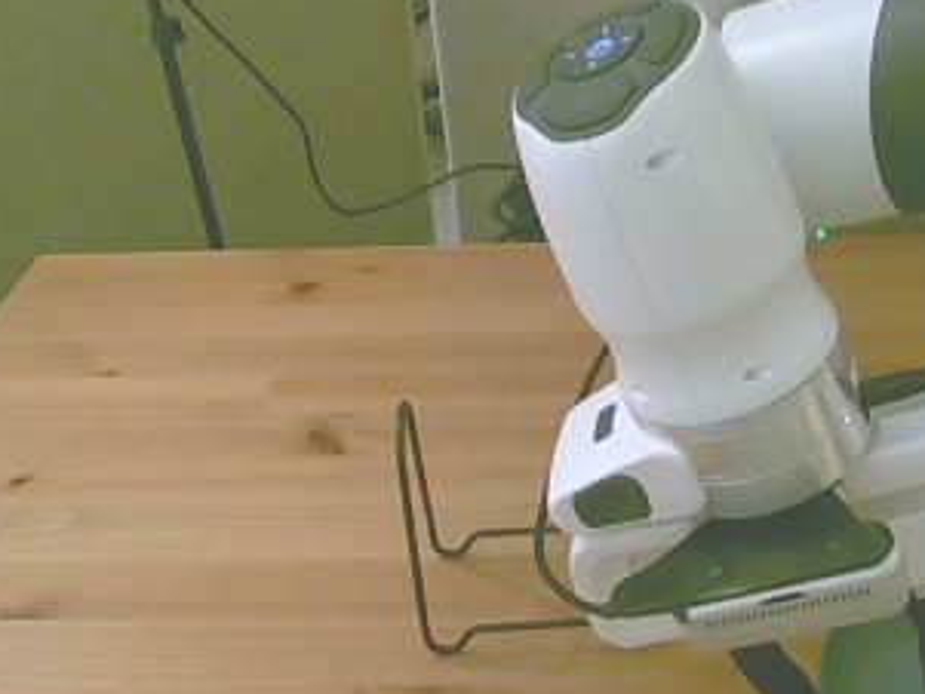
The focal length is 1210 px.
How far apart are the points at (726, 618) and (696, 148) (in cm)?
22.6
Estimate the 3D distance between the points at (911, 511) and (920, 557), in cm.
2.4
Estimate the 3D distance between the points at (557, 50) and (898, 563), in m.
0.244
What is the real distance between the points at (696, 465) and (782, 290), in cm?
7.4
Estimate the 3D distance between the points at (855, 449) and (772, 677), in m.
0.143
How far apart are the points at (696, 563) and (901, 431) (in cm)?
10.3
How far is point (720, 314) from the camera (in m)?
0.405
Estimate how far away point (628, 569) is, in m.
0.507
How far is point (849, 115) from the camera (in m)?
0.435
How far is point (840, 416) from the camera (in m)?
0.441
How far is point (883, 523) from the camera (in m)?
0.475
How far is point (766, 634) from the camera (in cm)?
52.6
